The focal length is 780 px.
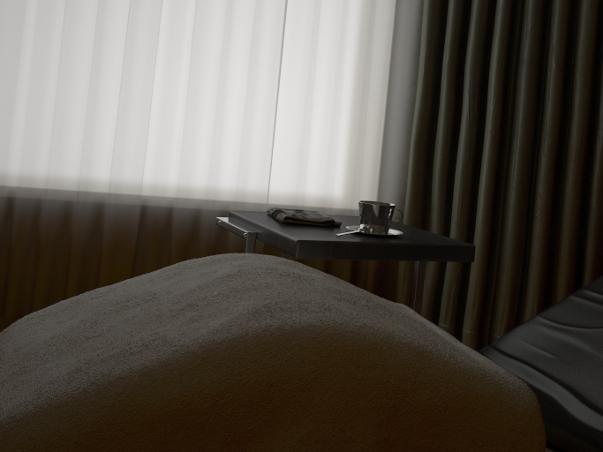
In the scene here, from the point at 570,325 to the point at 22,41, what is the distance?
1.98 m

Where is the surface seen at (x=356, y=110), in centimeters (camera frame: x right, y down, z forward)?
(21, -44, 296)

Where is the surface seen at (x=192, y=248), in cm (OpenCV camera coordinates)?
(-40, 8, 289)

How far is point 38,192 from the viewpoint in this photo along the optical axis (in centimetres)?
273

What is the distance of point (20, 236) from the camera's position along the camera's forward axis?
2.71 m

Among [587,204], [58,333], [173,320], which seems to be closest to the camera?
[173,320]

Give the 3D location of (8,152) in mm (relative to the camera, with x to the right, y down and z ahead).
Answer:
(-992, -252, 2670)

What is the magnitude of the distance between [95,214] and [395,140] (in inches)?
45.1

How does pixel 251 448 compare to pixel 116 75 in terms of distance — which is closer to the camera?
pixel 251 448

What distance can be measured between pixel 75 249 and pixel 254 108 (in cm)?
79

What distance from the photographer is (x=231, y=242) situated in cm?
288

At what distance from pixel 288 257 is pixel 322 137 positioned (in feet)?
1.54

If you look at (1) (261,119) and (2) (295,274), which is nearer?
(2) (295,274)

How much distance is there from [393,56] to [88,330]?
77.6 inches

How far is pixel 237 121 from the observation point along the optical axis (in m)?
2.86

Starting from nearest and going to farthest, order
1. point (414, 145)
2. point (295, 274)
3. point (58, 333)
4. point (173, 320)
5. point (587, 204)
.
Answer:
point (173, 320) < point (58, 333) < point (295, 274) < point (587, 204) < point (414, 145)

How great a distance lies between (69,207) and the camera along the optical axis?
2.76m

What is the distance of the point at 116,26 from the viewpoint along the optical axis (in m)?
2.71

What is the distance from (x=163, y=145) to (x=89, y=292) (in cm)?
133

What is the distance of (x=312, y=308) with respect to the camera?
116 cm

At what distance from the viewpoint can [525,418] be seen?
1159mm

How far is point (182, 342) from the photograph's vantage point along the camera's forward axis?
1.08 metres

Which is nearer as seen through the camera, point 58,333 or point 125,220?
point 58,333
